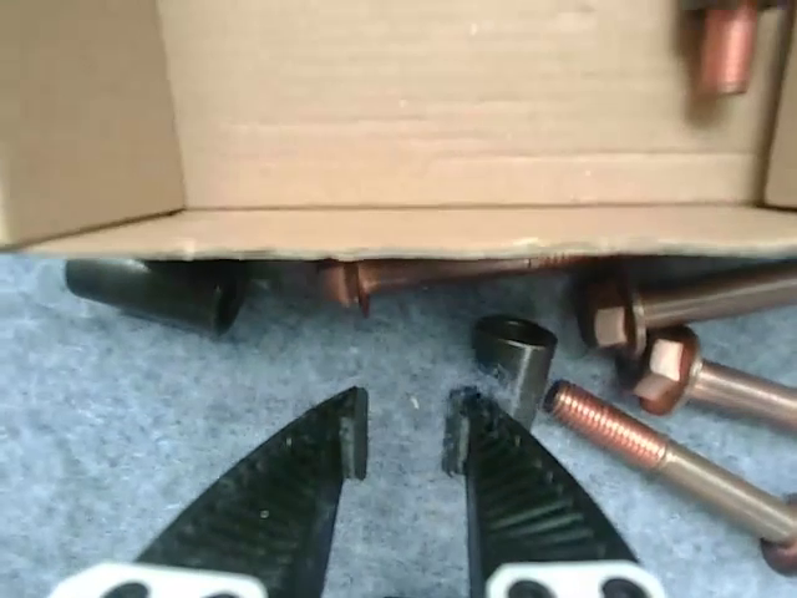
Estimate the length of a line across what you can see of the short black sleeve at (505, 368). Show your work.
Real span ≈ 1.6 cm
Endpoints: (477, 362), (547, 378)
Span in pixels = √((547 - 477)² + (378 - 362)²) = 72 px
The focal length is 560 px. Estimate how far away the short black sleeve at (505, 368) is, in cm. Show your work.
Depth = focal length · real span / span in pixels = 560 · 1.6 / 72 = 12.4 cm
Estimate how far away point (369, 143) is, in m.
0.12
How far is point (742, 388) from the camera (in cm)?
12.1
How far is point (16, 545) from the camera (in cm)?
15.9
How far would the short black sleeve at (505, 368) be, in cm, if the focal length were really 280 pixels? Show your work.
Depth = focal length · real span / span in pixels = 280 · 1.6 / 72 = 6.2 cm
